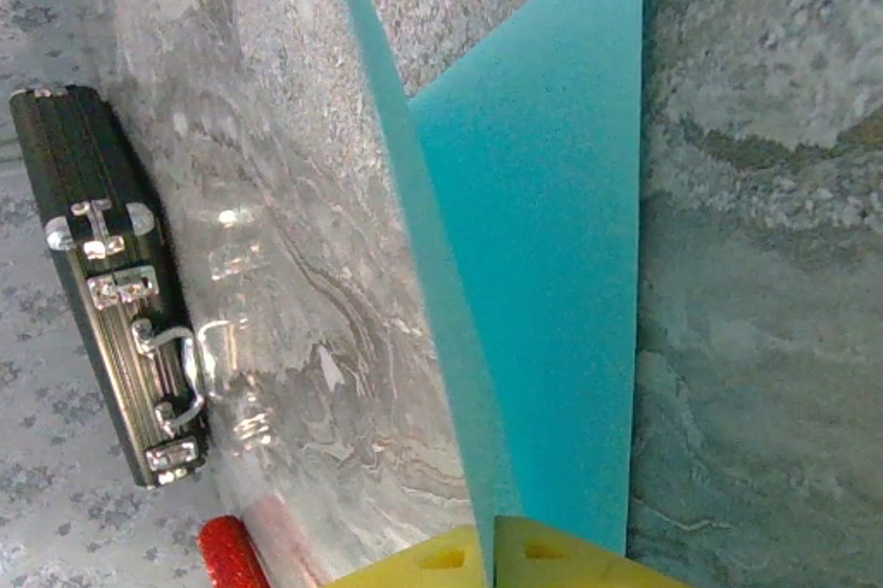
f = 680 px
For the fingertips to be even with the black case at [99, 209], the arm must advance 0.348m.
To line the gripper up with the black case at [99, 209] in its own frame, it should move 0.250m left and 0.059m down.
